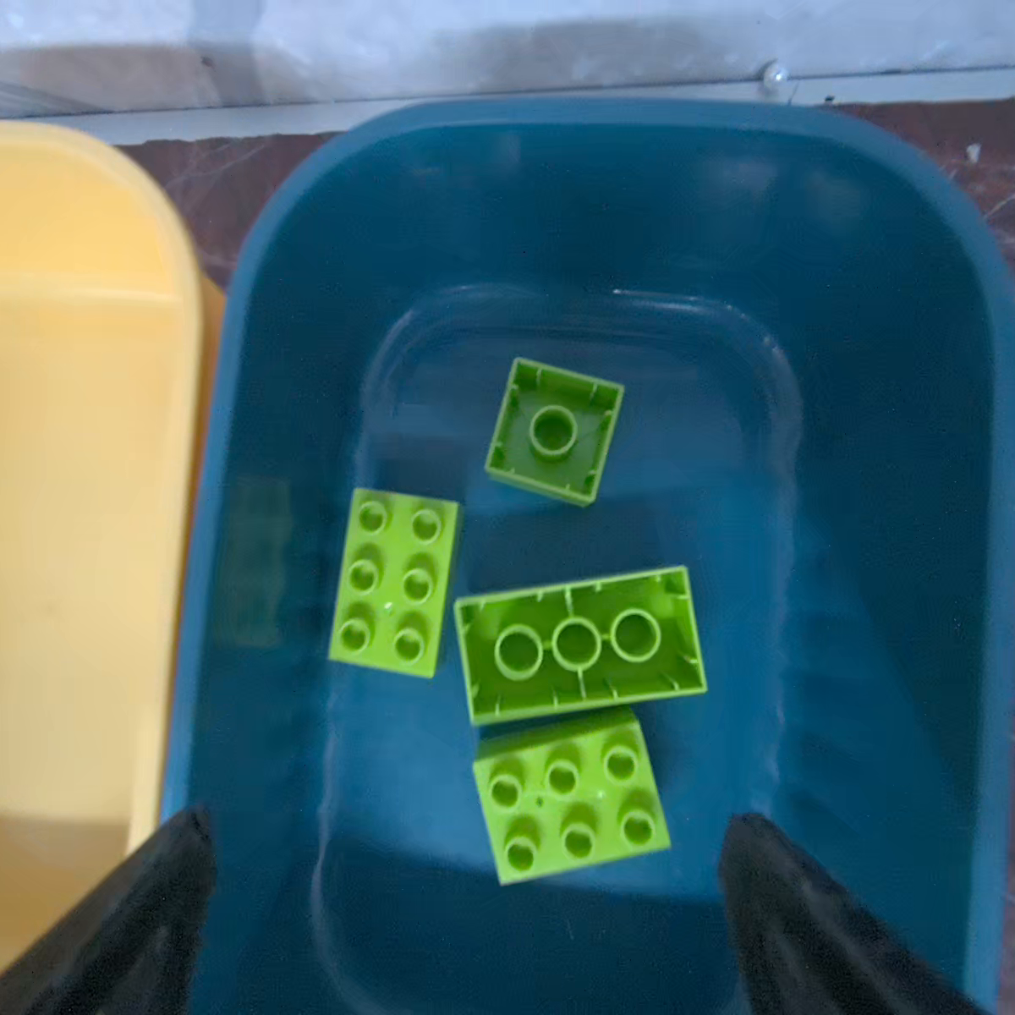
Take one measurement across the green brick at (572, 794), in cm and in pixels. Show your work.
Real size ~ 4.7 cm
Edge pixels: (485, 815), (653, 775)
Apparent size = sqrt((653 - 485)**2 + (815 - 775)**2) = 173 px
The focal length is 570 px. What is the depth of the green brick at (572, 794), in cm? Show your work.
Distance from the camera = focal length * real size / apparent size = 570 * 4.7 / 173 = 15.5 cm
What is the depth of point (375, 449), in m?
0.185
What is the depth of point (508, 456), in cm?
16.8
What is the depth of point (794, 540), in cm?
16.6
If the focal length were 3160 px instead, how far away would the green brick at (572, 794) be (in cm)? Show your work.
Distance from the camera = focal length * real size / apparent size = 3160 * 4.7 / 173 = 85.8 cm
